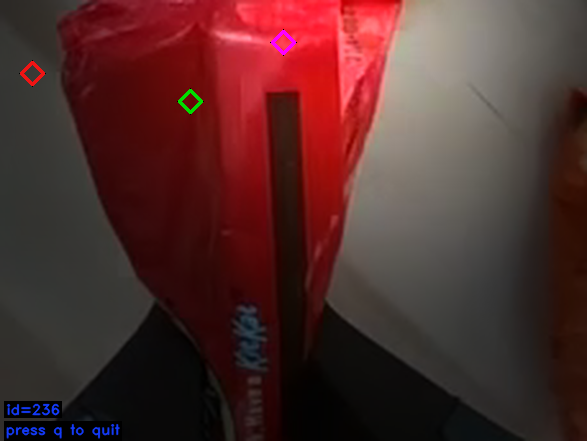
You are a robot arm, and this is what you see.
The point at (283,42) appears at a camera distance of 3in.
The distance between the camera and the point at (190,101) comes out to 3in.
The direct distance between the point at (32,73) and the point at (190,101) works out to 3in.
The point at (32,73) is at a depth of 6in.
